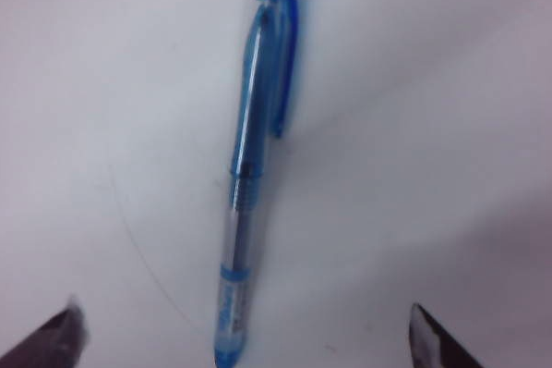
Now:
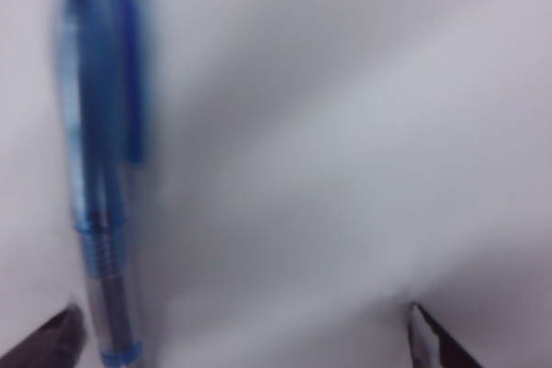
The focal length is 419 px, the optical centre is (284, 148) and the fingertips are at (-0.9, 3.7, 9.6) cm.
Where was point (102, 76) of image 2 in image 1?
[270, 70]
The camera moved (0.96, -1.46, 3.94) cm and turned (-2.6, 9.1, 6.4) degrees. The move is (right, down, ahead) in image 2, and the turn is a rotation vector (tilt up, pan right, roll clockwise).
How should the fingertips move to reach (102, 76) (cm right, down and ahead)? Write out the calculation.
In image 1: (270, 70)
Lens distortion: small
Corrected for the turn = (270, 70) rotated by (2.6, -9.1, -6.4) degrees = (192, 54)
Parallax in x = 192 - 102 = 90 px
Pixels from centre = 192 - 284 = -92 px
Depth = (focal length * move right - pixels from centre * move ahead) / parallax = (419 * 0.96 - (-92) * 3.94) / 90 = (402.24 - (-362.48)) / 90 = 764.72 / 90 = 8.5 cm
Right of the camera = (x - centre x) * depth / focal length = (102 - 284) * 8.5 / 419 = -3.7 cm
Down from the camera = (y - centre y) * depth / focal length = (76 - 148) * 8.5 / 419 = -1.5 cm
From the fingertips = (right, down, depth) - fingertips = (-3.7, -1.5, 8.5) - (-0.9, 3.7, 9.6) = (-2.8, -5.2, -1.1) cm
Between the fingers? no
